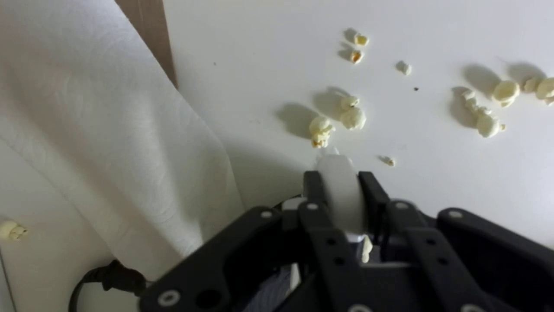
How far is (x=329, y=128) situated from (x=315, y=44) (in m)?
0.060

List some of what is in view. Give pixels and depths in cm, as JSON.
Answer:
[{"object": "brush", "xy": [343, 190], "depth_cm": 15.3}, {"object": "white sheet", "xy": [130, 130], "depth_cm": 21.2}]

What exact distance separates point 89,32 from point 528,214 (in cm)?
34.6

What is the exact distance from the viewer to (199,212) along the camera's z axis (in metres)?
0.250

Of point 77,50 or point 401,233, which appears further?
point 77,50

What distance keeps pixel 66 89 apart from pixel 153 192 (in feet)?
0.282

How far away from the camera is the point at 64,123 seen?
0.677 feet

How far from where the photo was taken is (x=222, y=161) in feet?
0.819

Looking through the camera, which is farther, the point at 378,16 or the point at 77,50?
the point at 378,16

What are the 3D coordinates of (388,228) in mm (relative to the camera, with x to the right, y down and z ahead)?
(42, 27, 122)

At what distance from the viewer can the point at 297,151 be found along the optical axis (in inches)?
9.79

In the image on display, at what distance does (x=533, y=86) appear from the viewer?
0.228 m

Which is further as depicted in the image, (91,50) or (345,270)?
(91,50)

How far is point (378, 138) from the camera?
243 mm

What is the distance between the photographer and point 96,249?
0.283m

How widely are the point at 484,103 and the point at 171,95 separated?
22.8cm

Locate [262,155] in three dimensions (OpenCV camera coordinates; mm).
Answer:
(-13, -1, 251)

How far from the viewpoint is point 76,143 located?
0.217m
